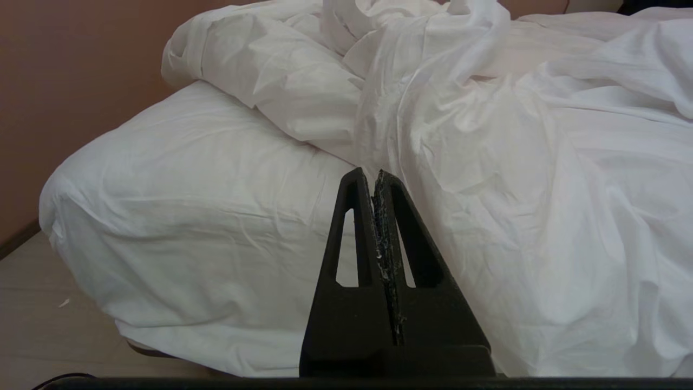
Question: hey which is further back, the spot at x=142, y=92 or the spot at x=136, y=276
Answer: spot at x=142, y=92

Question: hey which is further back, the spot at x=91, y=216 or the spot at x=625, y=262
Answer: spot at x=91, y=216

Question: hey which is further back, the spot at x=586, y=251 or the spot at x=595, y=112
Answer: spot at x=595, y=112

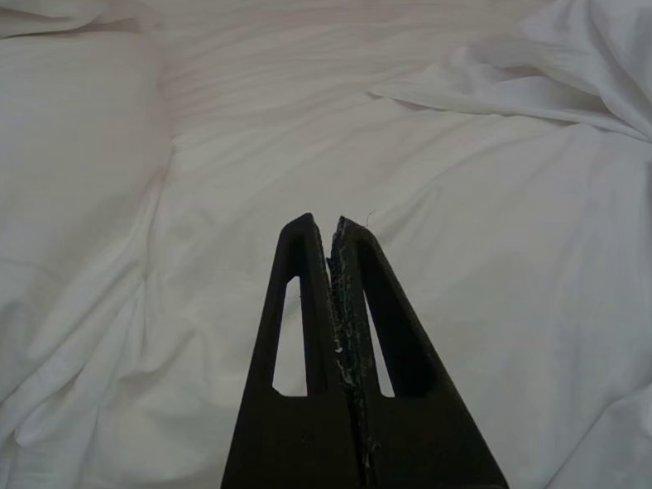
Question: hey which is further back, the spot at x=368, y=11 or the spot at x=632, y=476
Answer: spot at x=368, y=11

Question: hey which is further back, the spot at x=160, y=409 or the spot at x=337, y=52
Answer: spot at x=337, y=52

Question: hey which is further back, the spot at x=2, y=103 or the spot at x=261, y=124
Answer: spot at x=261, y=124

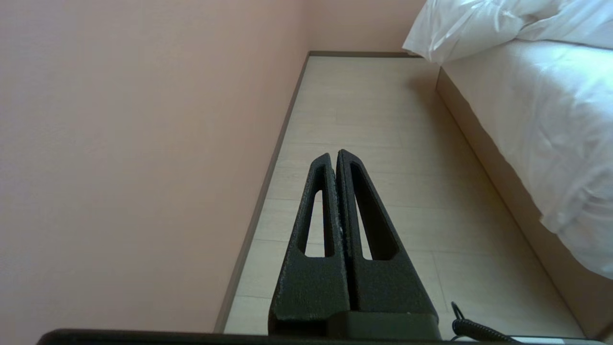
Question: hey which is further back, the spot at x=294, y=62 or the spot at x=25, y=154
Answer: spot at x=294, y=62

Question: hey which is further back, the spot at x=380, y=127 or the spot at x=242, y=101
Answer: spot at x=380, y=127

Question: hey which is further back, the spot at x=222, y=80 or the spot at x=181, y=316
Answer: spot at x=222, y=80

